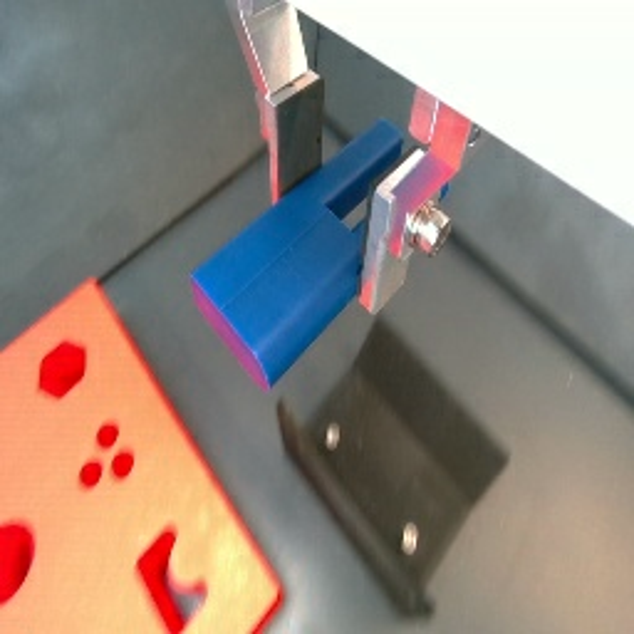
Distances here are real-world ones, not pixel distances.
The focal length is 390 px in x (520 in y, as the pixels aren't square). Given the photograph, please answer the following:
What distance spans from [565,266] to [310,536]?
0.881 ft

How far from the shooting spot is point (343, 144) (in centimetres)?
43.6

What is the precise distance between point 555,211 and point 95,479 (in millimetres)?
390

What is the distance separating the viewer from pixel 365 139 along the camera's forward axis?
16.8cm

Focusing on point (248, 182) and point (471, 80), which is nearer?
point (471, 80)

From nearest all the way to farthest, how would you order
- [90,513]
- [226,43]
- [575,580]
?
[90,513]
[575,580]
[226,43]

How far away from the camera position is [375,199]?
0.365 ft

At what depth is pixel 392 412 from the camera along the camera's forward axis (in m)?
0.306

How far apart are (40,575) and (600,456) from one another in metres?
0.391

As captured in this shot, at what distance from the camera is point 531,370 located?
1.071 feet

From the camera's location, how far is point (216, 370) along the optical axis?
33.1 cm

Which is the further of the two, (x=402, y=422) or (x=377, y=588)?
(x=402, y=422)

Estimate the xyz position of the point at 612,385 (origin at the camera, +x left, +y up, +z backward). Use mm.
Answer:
(-252, -41, -320)

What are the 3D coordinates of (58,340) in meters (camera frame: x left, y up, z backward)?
(0.188, -0.012, -0.287)

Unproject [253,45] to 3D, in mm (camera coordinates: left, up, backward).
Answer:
(18, 66, -123)

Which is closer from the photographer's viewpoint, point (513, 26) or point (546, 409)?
point (513, 26)

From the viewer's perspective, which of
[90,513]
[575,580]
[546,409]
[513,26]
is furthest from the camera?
[546,409]

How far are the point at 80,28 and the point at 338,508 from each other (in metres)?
0.362

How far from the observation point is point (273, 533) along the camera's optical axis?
0.918 ft

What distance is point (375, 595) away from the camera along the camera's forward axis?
0.866 feet

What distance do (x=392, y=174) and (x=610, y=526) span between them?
0.292 m

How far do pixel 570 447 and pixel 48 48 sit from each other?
0.489 meters

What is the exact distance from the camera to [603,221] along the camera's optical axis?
31.2 centimetres
